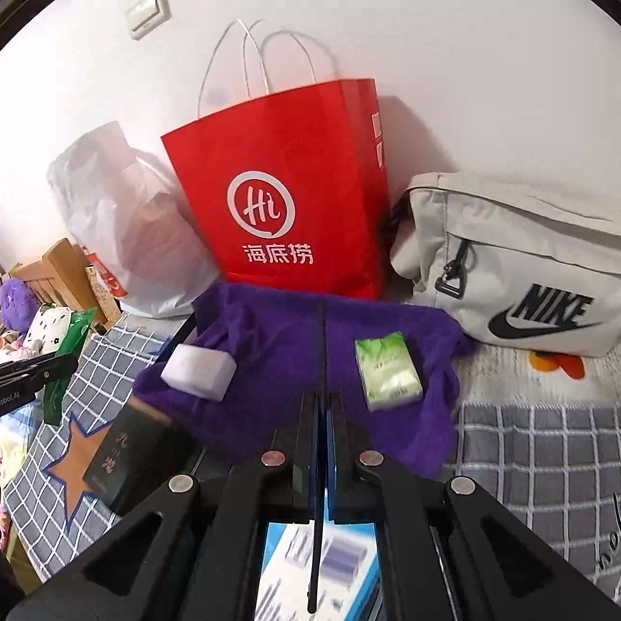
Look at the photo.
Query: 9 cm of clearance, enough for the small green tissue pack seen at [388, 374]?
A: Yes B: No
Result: A
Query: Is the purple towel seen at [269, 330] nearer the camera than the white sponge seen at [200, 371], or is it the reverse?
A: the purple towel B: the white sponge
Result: B
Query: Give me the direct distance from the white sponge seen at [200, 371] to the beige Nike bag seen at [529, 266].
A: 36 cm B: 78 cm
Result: A
